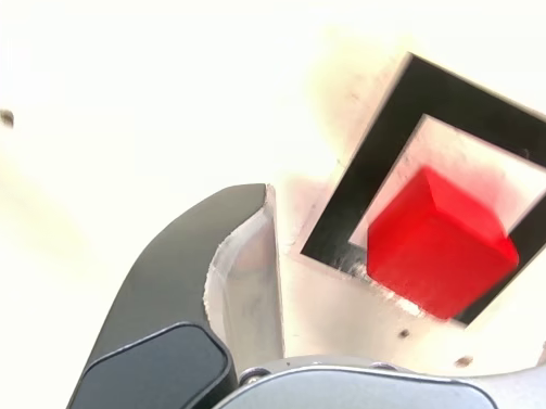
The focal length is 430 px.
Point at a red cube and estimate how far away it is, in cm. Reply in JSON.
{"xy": [441, 248], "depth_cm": 15.9}
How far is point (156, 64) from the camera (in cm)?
18.3
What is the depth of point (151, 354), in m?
0.070
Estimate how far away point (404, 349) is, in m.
0.241
